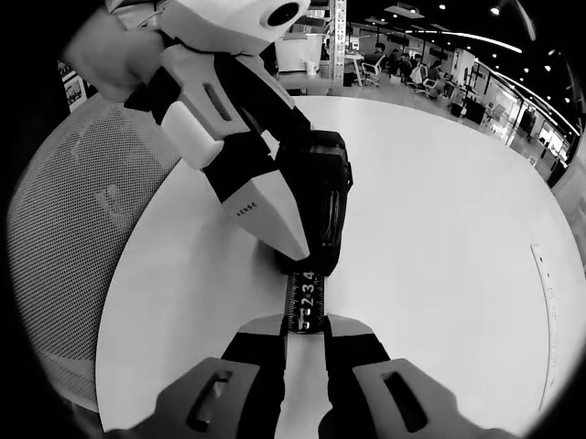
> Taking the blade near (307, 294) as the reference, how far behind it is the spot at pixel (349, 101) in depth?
0.269 meters
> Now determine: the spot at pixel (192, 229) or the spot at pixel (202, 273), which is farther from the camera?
The spot at pixel (192, 229)
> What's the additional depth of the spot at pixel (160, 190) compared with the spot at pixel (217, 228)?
0.043 meters
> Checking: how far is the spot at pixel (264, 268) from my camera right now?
0.151 meters
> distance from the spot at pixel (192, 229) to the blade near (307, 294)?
0.136 meters
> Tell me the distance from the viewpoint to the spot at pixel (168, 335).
0.113 meters
